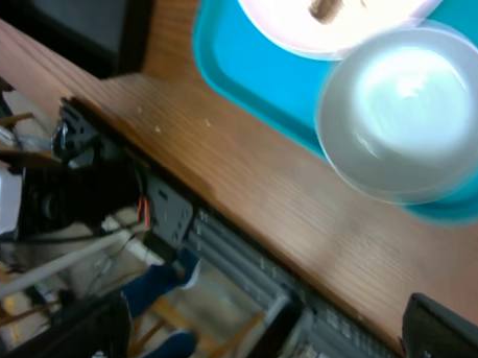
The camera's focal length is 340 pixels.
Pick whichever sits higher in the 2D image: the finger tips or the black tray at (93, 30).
the black tray at (93, 30)
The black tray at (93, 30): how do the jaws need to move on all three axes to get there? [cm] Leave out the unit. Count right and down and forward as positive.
-21.2, -7.4, 37.7
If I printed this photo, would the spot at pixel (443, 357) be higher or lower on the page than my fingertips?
lower
